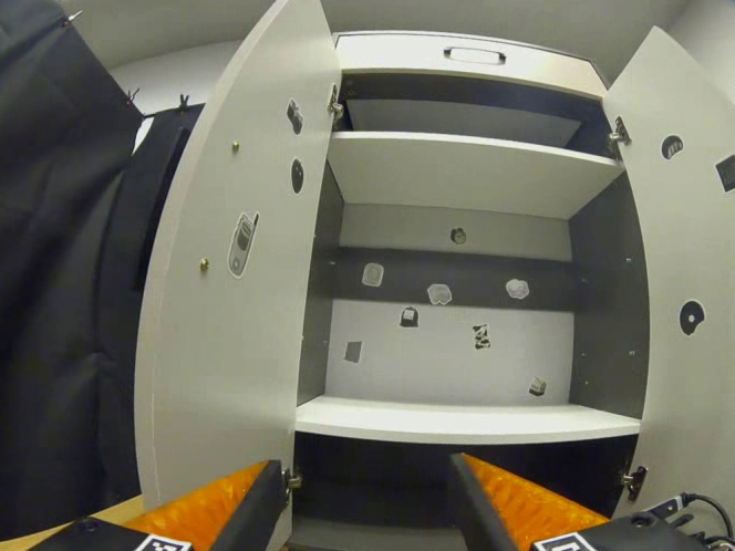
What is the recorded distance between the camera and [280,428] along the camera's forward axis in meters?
0.362

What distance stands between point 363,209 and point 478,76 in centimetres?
40.4

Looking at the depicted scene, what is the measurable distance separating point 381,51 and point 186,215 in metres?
0.614

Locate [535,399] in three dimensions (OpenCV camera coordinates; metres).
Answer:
(0.362, 0.297, 0.655)

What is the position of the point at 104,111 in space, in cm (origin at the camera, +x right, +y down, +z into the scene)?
(-75.3, -56.2, 70.6)

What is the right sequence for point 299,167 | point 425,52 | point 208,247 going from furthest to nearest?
1. point 425,52
2. point 299,167
3. point 208,247

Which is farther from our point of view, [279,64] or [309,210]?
[309,210]

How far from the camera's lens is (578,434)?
34.5 cm

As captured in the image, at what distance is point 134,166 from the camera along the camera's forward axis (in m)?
0.907

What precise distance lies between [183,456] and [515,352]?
66.5cm

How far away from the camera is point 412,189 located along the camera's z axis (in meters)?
0.703

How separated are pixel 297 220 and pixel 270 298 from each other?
119mm

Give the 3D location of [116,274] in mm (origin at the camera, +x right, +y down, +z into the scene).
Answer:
(-710, -16, 825)

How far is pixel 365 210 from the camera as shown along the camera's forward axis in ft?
2.509

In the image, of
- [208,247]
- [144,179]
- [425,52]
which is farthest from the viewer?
[144,179]

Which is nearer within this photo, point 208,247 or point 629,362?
point 208,247

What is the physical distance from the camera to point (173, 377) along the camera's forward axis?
0.175m

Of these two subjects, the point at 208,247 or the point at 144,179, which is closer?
the point at 208,247

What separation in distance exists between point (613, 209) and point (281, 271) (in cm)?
56.0

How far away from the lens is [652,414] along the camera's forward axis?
12.43 inches

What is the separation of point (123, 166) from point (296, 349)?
3.053 ft

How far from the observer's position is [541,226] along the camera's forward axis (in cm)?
72.0

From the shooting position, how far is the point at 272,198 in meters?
0.320
